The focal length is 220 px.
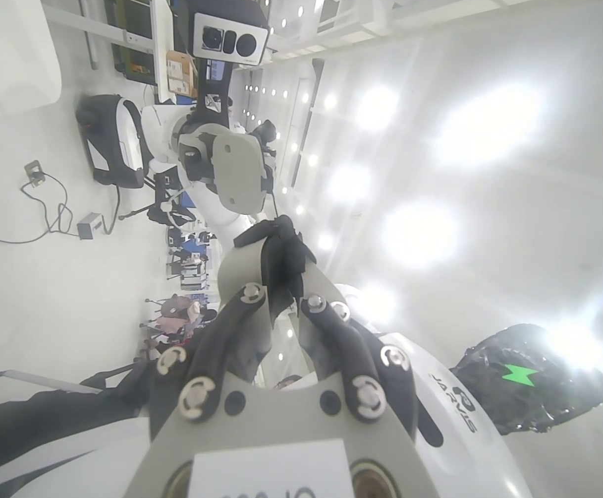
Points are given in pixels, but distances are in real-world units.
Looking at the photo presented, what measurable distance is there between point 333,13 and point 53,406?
277.90 inches

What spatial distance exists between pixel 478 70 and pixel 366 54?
2387 mm

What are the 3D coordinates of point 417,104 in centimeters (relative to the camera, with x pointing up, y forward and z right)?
(248.6, 388.5, 196.9)

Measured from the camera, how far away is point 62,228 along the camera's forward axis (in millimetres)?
1352

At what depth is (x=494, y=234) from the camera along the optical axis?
308.3 cm

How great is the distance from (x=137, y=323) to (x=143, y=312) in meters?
0.311

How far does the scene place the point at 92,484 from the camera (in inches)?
8.35

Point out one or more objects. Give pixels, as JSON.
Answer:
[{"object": "tie", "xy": [276, 211]}]

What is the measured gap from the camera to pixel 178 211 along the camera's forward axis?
2.849m

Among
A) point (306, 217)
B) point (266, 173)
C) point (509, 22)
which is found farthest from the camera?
point (306, 217)

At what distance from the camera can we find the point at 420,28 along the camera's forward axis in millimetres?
3892

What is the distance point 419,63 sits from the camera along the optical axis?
12.644 feet

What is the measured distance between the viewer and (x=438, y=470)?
27.9 centimetres

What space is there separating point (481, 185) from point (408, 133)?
1542 millimetres

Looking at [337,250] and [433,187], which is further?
[337,250]

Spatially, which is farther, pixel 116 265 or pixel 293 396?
pixel 116 265

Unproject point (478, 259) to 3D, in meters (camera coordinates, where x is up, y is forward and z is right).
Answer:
(-0.143, 3.231, 2.434)

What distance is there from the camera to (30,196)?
1.097 metres
